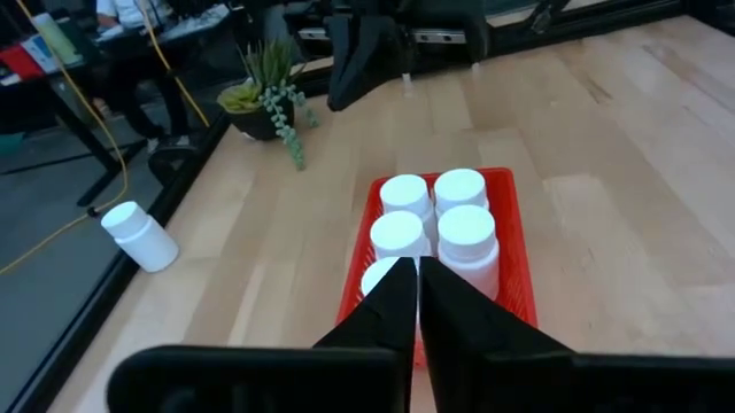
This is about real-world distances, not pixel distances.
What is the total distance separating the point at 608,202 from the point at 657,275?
77mm

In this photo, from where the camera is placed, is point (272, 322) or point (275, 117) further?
point (275, 117)

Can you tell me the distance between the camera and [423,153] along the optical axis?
434 millimetres

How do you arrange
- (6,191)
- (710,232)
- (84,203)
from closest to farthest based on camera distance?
(710,232), (84,203), (6,191)

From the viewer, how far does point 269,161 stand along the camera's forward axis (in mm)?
509

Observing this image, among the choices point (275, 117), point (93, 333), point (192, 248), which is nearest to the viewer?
point (93, 333)

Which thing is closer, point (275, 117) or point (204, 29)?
point (275, 117)

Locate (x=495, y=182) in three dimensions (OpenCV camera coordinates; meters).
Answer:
(0.097, -0.021, 0.290)

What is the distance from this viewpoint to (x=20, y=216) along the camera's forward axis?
248.0cm

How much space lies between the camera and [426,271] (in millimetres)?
93

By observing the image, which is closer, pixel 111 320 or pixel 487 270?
pixel 487 270

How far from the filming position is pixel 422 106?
51.7cm

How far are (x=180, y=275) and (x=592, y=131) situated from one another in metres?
0.455

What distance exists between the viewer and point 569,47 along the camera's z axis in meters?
0.539

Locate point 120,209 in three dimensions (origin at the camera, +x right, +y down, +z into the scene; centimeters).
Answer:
(-25.1, -0.1, 36.9)

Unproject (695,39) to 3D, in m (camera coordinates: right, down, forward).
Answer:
(0.413, -0.217, 0.469)

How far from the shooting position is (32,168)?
3.089 meters

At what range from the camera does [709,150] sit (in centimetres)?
33.1

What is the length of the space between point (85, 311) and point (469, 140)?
43.4 centimetres

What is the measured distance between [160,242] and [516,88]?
18.35 inches

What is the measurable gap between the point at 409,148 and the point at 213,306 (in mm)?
274

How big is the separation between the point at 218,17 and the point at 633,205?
186.5cm

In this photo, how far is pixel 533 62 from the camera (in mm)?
530
